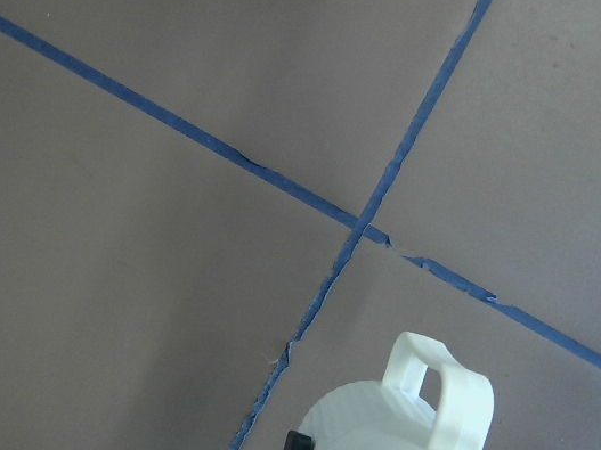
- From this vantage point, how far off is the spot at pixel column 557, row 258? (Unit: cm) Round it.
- Its depth is about 43 cm.
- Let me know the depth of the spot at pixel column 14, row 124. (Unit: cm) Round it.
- Somewhere near 39 cm.
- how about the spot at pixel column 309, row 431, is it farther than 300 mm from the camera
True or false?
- false
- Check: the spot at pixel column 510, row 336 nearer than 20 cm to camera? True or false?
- false
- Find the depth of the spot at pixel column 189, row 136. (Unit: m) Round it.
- Roughly 0.40 m.
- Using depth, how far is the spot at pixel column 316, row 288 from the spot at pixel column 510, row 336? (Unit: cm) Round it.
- roughly 16 cm
